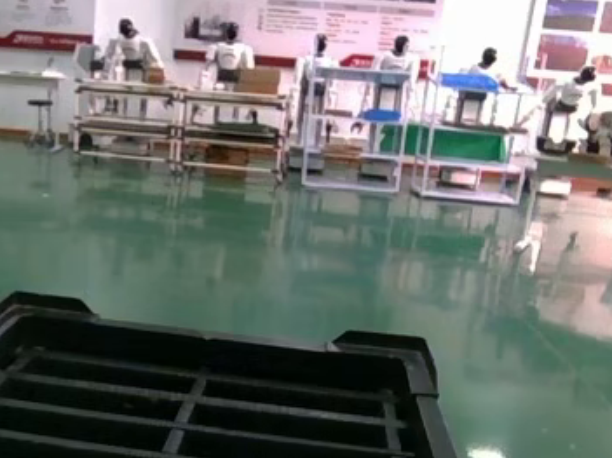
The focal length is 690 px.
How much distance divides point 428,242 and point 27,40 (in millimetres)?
4824

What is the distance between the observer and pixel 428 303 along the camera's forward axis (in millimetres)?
3661

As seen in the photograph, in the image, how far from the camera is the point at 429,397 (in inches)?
18.63

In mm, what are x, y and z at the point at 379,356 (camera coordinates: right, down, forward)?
(54, 96, 520)

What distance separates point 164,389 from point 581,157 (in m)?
4.701

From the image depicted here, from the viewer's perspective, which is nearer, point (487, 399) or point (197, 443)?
point (197, 443)

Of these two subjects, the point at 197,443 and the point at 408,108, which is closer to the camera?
the point at 197,443

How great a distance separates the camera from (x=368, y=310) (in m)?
3.425

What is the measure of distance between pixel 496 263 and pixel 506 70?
277.6 centimetres

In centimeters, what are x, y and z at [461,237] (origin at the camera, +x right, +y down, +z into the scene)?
(110.2, 7.3, 515.1)

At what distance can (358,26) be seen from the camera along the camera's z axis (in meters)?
6.690

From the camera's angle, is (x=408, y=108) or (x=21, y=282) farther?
(x=408, y=108)

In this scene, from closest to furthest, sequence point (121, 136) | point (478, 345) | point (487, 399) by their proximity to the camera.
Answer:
1. point (487, 399)
2. point (478, 345)
3. point (121, 136)

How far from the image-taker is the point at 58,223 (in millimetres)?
4458

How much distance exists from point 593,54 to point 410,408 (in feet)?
22.147

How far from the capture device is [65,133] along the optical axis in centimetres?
724.3

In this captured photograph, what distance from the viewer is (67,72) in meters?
7.190

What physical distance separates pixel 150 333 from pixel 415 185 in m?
6.019

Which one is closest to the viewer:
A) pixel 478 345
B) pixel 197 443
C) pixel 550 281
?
pixel 197 443

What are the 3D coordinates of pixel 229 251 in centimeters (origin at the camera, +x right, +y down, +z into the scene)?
(-47.9, 14.2, 421.4)

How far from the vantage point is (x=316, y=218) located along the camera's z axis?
537.0 cm

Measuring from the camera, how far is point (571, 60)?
6564 mm

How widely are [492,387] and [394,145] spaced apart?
378.5 centimetres
